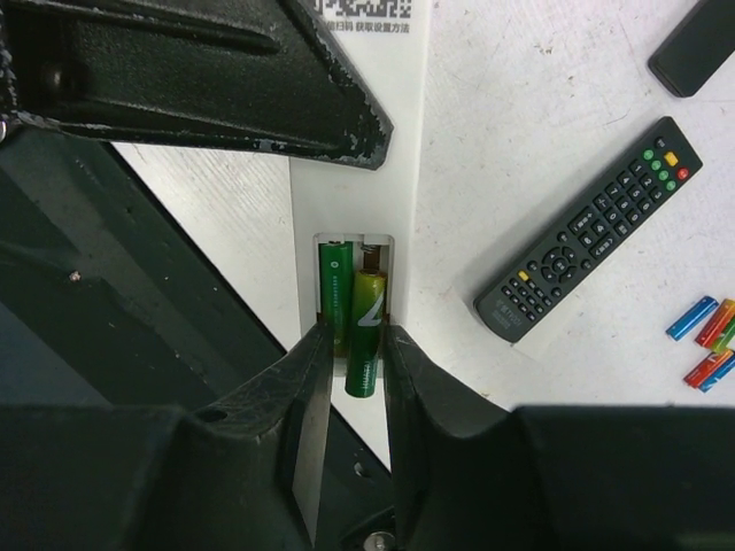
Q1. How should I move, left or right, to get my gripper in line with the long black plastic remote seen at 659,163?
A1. Right

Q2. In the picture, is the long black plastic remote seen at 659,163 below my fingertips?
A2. No

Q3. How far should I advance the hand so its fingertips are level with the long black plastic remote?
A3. 17.1 cm

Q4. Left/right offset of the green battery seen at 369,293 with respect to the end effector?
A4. Right by 0.4 cm

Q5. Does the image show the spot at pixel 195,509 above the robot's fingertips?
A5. No

